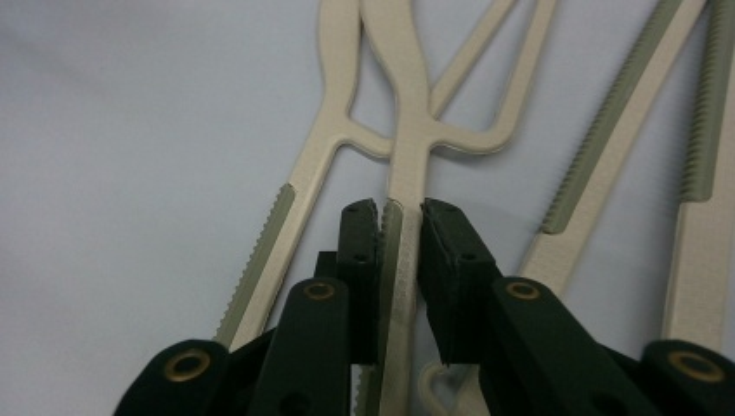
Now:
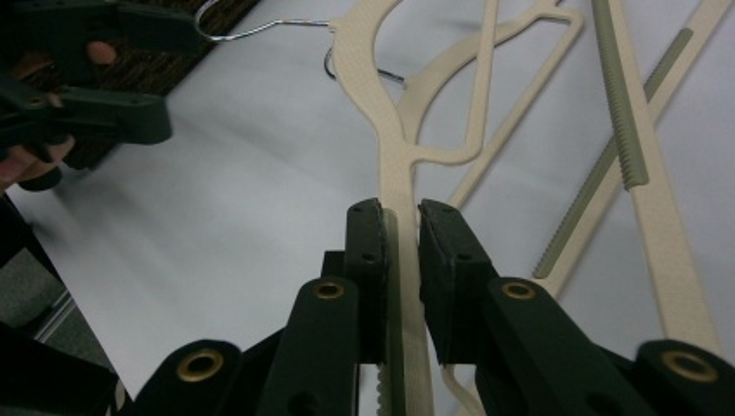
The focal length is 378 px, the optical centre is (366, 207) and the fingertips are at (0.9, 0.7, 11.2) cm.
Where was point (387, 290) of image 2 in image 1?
[379, 290]
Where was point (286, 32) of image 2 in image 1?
out of view
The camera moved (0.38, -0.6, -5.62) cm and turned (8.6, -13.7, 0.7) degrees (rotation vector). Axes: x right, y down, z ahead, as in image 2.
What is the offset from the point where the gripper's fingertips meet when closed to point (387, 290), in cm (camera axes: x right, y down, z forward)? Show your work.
Same point in image 1: (379, 290)
Lens distortion: small
Without the rotation = (379, 290) rotated by (-8.6, 13.7, -0.7) degrees = (477, 356)
Disparity in x = 477 - 387 = 90 px
Pixels from centre = 477 - 366 = 111 px
Depth = (focal length * move right - pixels from centre * move ahead) / disparity = (378 * 0.38 - 111 * (-5.62)) / 90 = (143.64 - (-623.82)) / 90 = 767.46 / 90 = 8.5 cm
Right of the camera = (x - centre x) * depth / focal length = (387 - 366) * 8.5 / 378 = 0.5 cm
Down from the camera = (y - centre y) * depth / focal length = (290 - 207) * 8.5 / 378 = 1.9 cm
From the fingertips = (right, down, depth) - fingertips = (0.5, 1.9, 8.5) - (0.9, 0.7, 11.2) = (-0.4, 1.2, -2.7) cm
Is that point where the fingertips would close? maybe
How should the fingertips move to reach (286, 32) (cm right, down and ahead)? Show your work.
Same point in image 1: out of view, so can't triangulate
Estimated depth ≈ 30.9 cm
Right of the camera = (x - centre x) * depth / focal length = (286 - 366) * 30.9 / 378 = -6.5 cm
Down from the camera = (y - centre y) * depth / focal length = (32 - 207) * 30.9 / 378 = -14.3 cm
From the fingertips = (right, down, depth) - fingertips = (-6.5, -14.3, 30.9) - (0.9, 0.7, 11.2) = (-7.4, -15.0, 19.7) cm
Is that point where the fingertips would close? no
